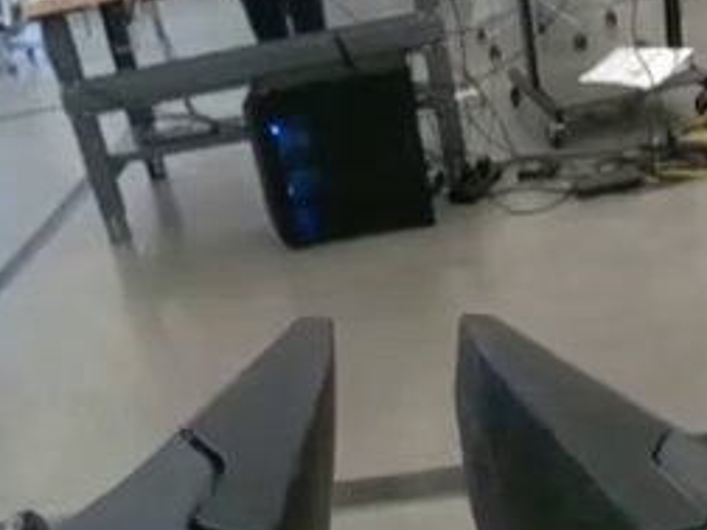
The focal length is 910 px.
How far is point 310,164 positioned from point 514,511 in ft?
8.53

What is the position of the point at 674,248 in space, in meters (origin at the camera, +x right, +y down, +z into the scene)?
(0.808, -0.045, 2.322)

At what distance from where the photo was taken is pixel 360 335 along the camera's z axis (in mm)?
2253

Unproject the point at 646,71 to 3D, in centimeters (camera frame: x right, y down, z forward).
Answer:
(102.2, -67.8, 317.7)

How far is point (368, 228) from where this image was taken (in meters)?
2.77

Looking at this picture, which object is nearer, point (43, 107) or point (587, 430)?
point (587, 430)

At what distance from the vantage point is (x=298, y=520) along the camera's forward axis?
0.232ft

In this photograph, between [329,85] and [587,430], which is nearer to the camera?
[587,430]

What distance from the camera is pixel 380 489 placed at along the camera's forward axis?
1.74 m

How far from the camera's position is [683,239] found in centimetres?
235.7

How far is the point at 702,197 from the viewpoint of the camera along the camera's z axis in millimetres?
2549

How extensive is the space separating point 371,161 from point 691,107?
1.25m

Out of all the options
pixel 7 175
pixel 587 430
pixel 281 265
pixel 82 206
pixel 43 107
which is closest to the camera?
pixel 587 430

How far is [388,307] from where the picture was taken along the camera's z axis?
2.35 m

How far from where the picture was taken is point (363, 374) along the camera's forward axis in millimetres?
2097

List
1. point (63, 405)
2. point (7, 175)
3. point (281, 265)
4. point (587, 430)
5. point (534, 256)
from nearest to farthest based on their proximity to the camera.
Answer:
point (587, 430)
point (63, 405)
point (534, 256)
point (281, 265)
point (7, 175)

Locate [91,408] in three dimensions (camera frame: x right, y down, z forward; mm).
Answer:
(-632, 342, 2200)

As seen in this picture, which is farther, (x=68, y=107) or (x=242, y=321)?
(x=68, y=107)

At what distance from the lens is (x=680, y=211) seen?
2490 millimetres

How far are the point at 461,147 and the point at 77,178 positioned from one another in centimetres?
179.1

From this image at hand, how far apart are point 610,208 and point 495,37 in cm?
176.8

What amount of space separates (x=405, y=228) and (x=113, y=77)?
1025 mm

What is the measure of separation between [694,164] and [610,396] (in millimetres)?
2876
